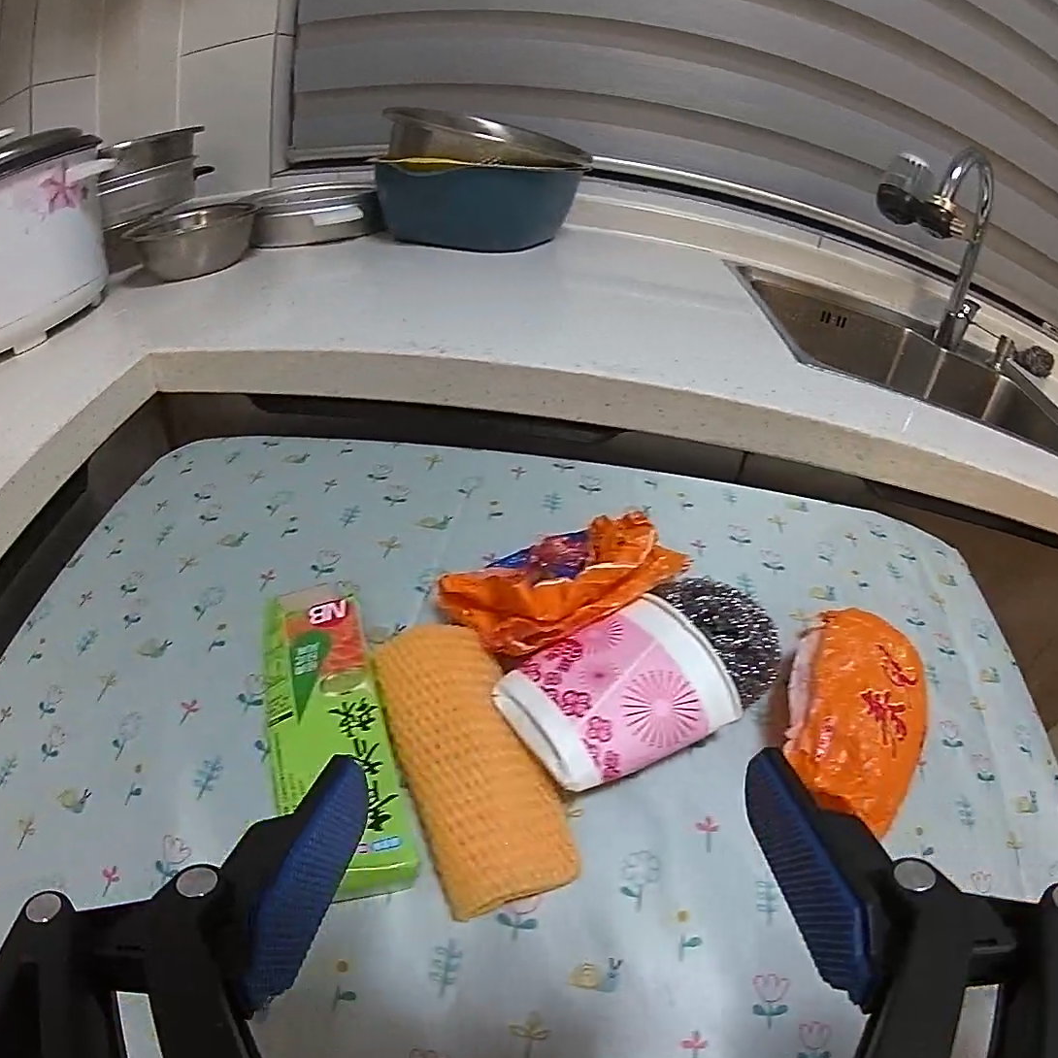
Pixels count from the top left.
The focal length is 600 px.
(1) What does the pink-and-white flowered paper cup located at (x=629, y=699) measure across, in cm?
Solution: 9.3 cm
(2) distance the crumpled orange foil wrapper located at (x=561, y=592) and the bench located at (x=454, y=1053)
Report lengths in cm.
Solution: 20.3 cm
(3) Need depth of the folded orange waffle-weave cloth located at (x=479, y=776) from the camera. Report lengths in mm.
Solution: 231 mm
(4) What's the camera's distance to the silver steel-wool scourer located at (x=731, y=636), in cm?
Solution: 27.4 cm
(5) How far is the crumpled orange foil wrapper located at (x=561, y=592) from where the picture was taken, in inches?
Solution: 10.9 in
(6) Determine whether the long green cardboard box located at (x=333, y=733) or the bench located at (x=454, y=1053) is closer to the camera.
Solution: The bench
